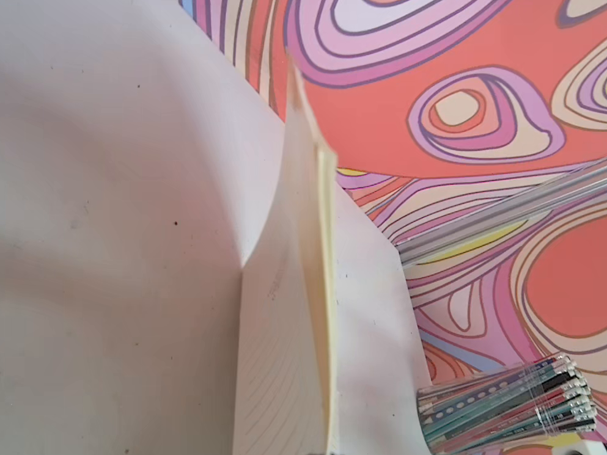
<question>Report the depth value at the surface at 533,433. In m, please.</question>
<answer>About 0.448 meters</answer>
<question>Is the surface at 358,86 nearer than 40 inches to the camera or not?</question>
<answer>Yes</answer>
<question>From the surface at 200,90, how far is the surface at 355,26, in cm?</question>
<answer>About 19.5 centimeters</answer>
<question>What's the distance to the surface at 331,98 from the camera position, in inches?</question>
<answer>About 19.6 inches</answer>
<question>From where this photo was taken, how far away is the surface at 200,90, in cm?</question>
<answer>About 33.0 centimeters</answer>
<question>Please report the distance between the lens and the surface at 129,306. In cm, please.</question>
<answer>About 19.4 centimeters</answer>
